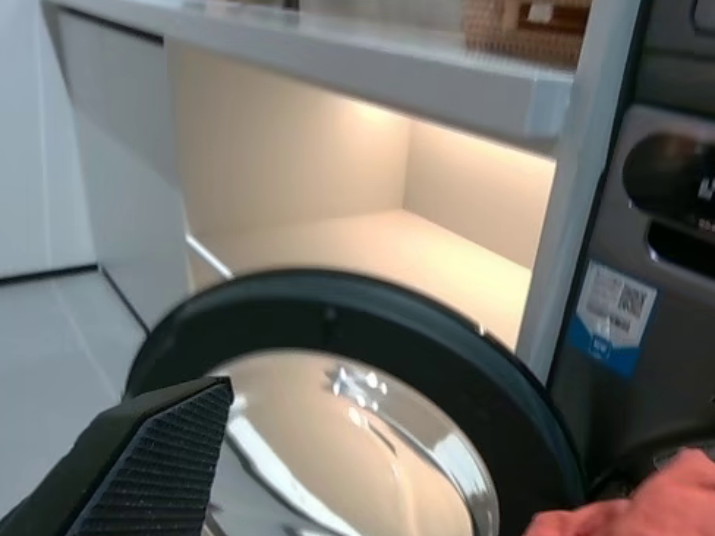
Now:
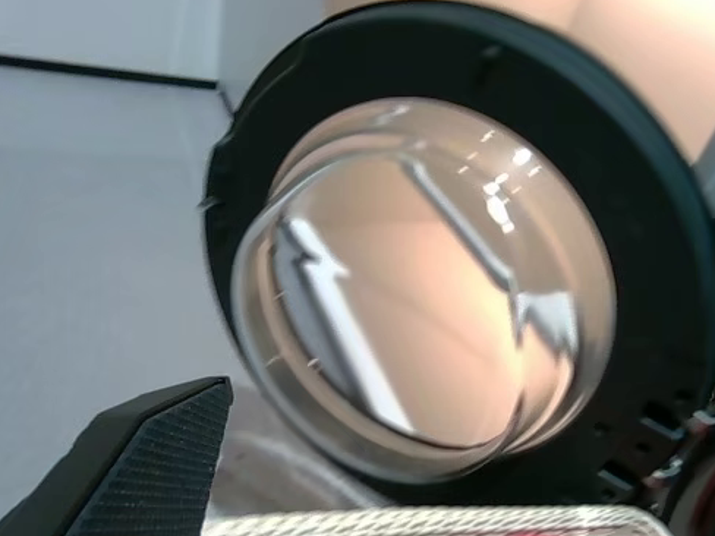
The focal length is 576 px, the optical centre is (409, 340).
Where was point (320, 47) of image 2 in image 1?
[191, 328]
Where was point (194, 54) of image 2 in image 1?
[69, 245]
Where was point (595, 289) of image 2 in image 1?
[467, 464]
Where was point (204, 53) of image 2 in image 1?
[78, 238]
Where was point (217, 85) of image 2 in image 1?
[98, 267]
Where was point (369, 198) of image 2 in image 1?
[264, 436]
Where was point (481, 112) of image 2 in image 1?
[333, 351]
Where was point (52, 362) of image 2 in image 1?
out of view
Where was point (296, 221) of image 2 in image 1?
hidden
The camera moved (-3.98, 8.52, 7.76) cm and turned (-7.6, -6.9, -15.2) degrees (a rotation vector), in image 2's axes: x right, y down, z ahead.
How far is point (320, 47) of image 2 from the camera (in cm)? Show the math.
Match in image 1: (191, 328)
Lens distortion: small
With the camera's turn undone = (191, 328) rotated by (7.6, 6.9, 15.2) degrees = (284, 207)
Disparity in y = 207 − 47 = 160 px
Pixels from centre = 207 − 340 = -133 px
Depth = (focal length × move down − pixels from centre × move ahead) ÷ disparity = (576 × 8.52 − (-133) × 7.76) ÷ 160 = (4907.52 − (-1032.08)) ÷ 160 = 5939.6 ÷ 160 = 37.1 cm
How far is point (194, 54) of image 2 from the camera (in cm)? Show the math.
Match in image 1: (69, 245)
Lens distortion: small
With the camera's turn undone = (69, 245) rotated by (7.6, 6.9, 15.2) degrees = (190, 97)
Disparity in y = 97 − 54 = 43 px
Pixels from centre = 97 − 340 = -243 px
Depth = (focal length × move down − pixels from centre × move ahead) ÷ disparity = (576 × 8.52 − (-243) × 7.76) ÷ 43 = (4907.52 − (-1885.68)) ÷ 43 = 6793.2 ÷ 43 = 158.0 cm
